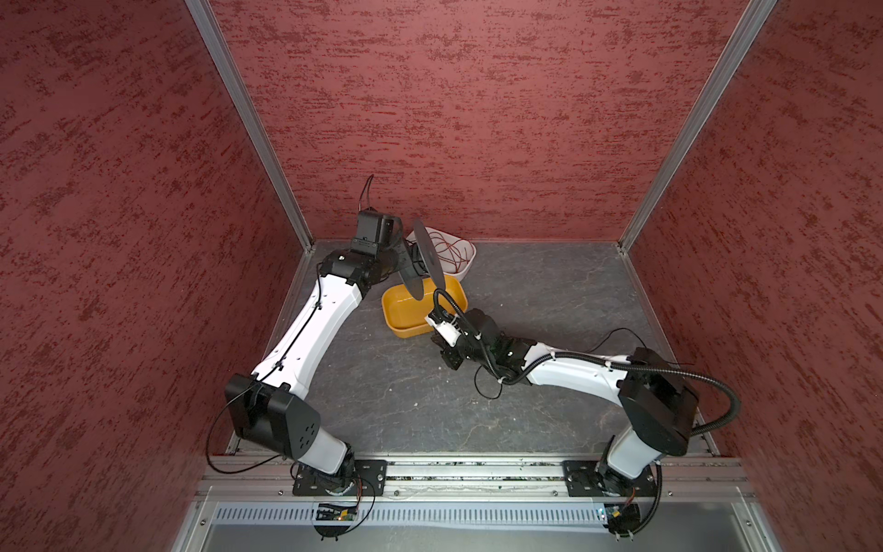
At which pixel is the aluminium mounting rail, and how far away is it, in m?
(411, 480), 0.773 m
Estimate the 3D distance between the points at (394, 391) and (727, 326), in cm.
85.3
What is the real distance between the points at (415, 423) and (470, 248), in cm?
57.0
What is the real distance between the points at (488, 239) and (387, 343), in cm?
55.3
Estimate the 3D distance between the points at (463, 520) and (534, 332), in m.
0.51
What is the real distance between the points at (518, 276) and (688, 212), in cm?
52.3
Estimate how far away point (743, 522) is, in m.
0.71
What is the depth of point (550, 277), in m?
1.15
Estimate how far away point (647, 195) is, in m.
1.09
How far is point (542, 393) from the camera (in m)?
0.89
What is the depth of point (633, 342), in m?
0.98
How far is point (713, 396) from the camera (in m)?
0.85
